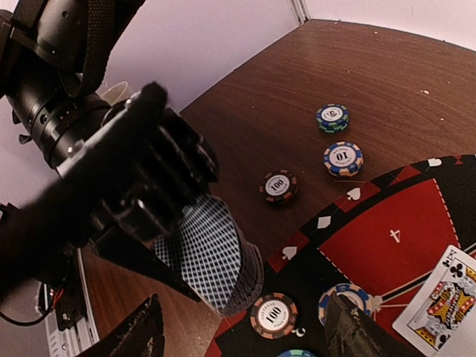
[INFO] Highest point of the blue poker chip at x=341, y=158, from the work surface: 0.7 in
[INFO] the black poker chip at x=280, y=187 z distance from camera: 10.2 in
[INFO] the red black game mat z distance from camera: 7.5 in
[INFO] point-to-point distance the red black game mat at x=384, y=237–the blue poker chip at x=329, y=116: 6.3 in
